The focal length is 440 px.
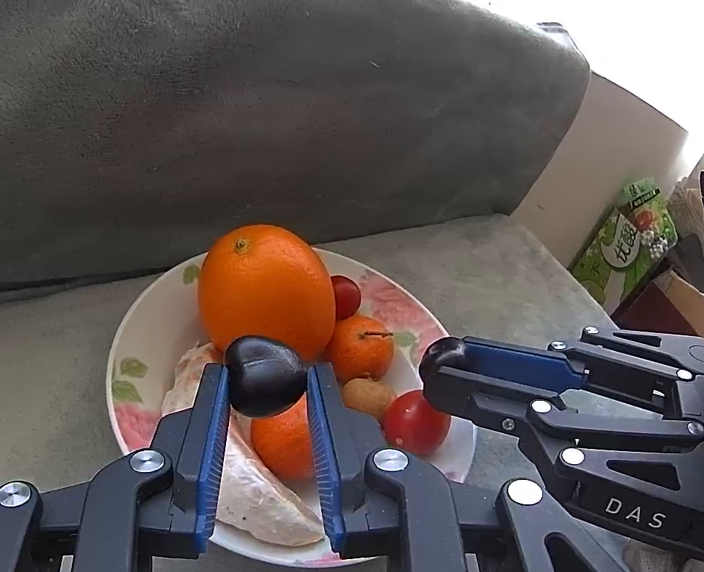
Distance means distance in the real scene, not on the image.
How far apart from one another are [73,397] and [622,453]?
0.749 ft

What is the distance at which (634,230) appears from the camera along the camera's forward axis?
0.634 meters

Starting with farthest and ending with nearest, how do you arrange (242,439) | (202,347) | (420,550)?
(202,347)
(242,439)
(420,550)

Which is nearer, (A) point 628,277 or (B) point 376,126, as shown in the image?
(B) point 376,126

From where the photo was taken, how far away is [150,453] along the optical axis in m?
0.077

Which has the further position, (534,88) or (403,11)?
(534,88)

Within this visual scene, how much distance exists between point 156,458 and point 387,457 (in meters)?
0.045

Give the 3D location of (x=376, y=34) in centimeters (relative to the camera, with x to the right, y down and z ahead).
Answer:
(1.8, -13.6, 21.5)

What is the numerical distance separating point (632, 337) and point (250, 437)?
18.5 cm

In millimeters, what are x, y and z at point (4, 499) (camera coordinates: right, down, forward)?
(-59, 40, 54)

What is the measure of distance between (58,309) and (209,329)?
0.100 meters

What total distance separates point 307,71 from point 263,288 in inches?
4.57

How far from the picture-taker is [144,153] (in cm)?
18.4

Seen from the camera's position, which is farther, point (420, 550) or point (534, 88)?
point (534, 88)

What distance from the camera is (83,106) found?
14.4cm

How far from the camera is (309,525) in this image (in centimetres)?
14.6

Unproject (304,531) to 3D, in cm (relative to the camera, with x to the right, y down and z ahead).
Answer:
(-1.4, 9.0, 14.4)

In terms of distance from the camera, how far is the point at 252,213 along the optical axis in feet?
0.863

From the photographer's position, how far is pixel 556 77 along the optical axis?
32.4 centimetres

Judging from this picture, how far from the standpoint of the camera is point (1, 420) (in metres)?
0.153

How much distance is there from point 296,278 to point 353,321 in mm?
54

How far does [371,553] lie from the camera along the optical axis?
72 millimetres

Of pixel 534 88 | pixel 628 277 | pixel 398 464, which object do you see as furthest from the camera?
pixel 628 277
